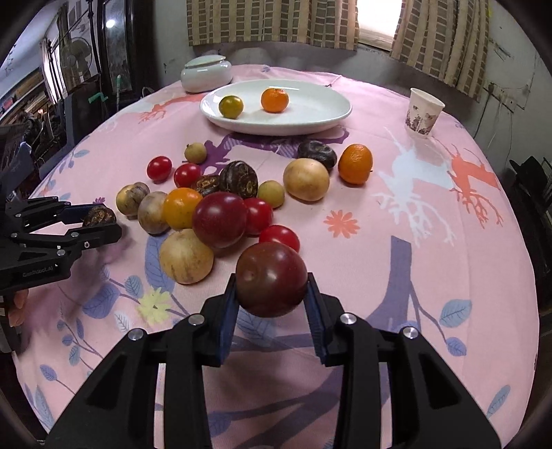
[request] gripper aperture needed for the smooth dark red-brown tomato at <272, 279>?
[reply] Around 1.4 inches, I'd say.
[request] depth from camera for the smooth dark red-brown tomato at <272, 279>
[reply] 3.7 inches from the camera.
